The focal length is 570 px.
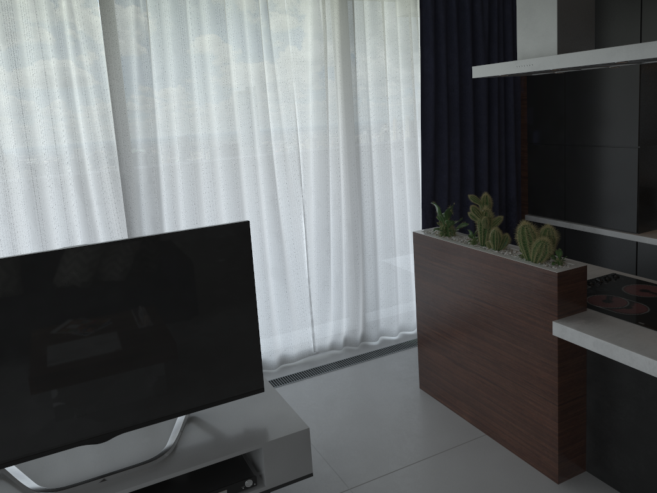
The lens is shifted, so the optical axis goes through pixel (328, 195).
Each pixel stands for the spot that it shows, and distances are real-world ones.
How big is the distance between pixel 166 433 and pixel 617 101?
3286 mm

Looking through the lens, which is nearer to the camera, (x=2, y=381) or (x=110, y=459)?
(x=2, y=381)

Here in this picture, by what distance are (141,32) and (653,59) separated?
251 cm

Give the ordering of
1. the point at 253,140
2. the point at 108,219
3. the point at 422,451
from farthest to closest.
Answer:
1. the point at 253,140
2. the point at 108,219
3. the point at 422,451

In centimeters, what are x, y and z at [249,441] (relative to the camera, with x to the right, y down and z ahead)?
(-29, 90, 208)

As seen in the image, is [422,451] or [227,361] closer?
[227,361]

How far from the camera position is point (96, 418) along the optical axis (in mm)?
1996

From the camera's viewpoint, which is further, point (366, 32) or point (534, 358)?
point (366, 32)

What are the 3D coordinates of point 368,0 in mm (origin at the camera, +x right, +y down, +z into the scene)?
(270, -1317, 3817)

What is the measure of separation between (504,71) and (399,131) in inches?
50.6

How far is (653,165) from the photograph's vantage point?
3663 millimetres

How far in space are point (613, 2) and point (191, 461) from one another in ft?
11.6

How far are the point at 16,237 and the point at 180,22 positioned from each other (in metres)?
1.47

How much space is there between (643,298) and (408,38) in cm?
224

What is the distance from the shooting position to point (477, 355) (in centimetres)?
287

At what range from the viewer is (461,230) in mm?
4335

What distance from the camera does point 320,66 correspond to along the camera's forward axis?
143 inches

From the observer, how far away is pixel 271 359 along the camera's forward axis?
12.3ft

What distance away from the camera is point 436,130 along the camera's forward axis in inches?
162

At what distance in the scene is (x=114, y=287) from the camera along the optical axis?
1.98 metres

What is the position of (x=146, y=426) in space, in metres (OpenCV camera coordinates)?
(-0.72, 0.91, 2.24)

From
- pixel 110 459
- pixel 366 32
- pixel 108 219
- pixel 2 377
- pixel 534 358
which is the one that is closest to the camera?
pixel 2 377

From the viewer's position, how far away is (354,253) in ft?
12.9
